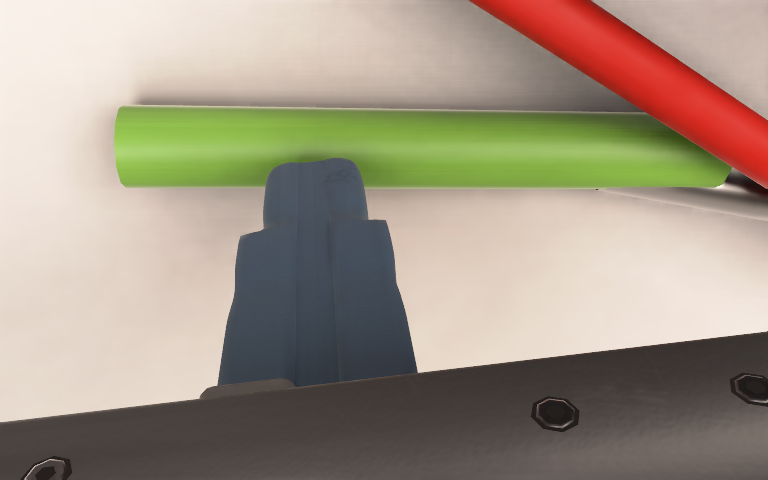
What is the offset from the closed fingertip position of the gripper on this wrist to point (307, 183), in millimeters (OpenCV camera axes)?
(-1, -2, -15)

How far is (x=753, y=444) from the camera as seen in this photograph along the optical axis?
6.7 cm

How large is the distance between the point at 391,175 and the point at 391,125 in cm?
1.2

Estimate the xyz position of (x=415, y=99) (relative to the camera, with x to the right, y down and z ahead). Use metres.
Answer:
(0.008, -0.036, 0.185)

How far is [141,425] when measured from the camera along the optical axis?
0.244 feet

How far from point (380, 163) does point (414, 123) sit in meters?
0.013

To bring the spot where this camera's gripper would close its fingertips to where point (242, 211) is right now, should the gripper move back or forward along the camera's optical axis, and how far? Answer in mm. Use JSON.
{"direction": "forward", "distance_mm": 34}

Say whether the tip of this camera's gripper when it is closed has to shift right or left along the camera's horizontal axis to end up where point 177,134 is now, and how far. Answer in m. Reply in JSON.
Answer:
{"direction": "left", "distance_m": 0.033}

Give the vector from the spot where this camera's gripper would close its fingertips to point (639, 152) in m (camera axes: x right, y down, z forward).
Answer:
(0.079, -0.012, 0.014)

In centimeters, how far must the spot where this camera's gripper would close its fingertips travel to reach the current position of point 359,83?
3.6

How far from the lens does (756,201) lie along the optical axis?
0.192 m

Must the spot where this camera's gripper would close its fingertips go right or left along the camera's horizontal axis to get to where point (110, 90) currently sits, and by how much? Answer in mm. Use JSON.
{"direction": "left", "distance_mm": 52}

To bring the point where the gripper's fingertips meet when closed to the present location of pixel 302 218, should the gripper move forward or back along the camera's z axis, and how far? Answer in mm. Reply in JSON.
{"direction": "back", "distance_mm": 27}

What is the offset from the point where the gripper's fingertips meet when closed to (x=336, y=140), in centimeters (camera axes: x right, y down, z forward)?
(0.4, -1.4, 0.6)

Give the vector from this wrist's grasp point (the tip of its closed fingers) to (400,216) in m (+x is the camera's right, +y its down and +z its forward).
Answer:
(0.020, 0.003, 0.039)

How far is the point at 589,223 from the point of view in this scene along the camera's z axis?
8.26 inches

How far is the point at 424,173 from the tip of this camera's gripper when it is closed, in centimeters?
2.8

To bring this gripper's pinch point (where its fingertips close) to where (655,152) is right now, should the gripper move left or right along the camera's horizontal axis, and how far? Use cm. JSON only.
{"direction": "right", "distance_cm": 8.3}

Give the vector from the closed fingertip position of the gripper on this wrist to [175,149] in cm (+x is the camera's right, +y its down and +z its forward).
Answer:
(-3.3, -1.2, 0.2)

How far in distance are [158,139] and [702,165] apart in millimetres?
134
